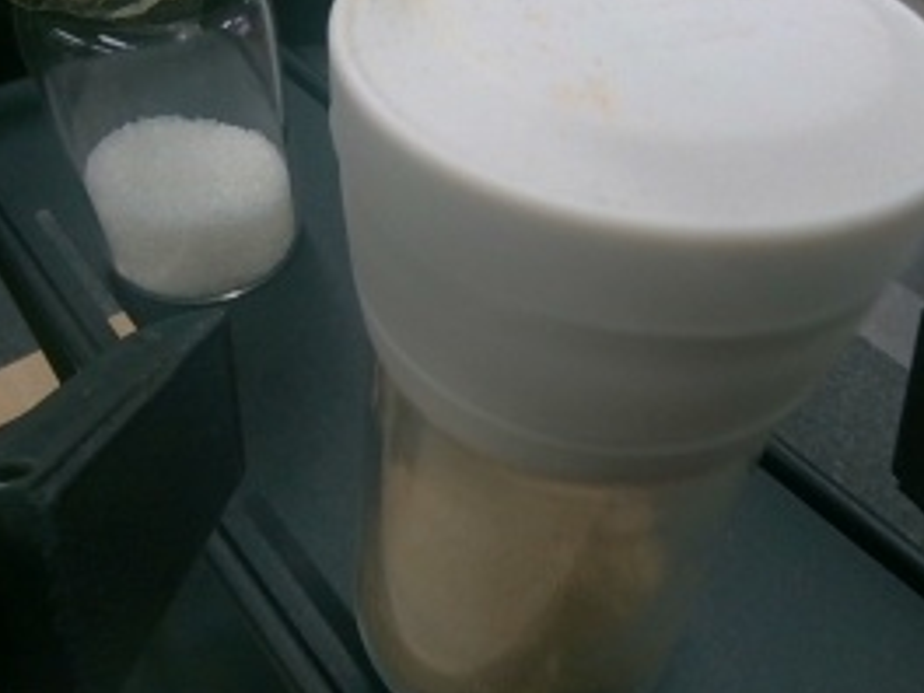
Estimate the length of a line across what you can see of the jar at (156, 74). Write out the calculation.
True size ≈ 5.2 cm
Edges: (44, 96), (274, 52)
Size in the image = √((274 - 44)² + (96 - 52)²) = 234 px
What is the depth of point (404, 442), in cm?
9.3
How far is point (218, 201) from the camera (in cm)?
19.4
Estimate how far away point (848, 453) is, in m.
1.252
